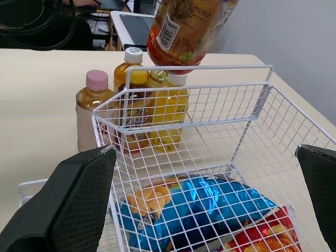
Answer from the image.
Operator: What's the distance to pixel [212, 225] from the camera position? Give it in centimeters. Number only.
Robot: 30.2
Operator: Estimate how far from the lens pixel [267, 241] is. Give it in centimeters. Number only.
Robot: 31.0
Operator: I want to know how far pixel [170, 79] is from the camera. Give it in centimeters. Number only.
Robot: 42.1
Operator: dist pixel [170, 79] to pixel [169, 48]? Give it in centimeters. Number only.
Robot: 13.7
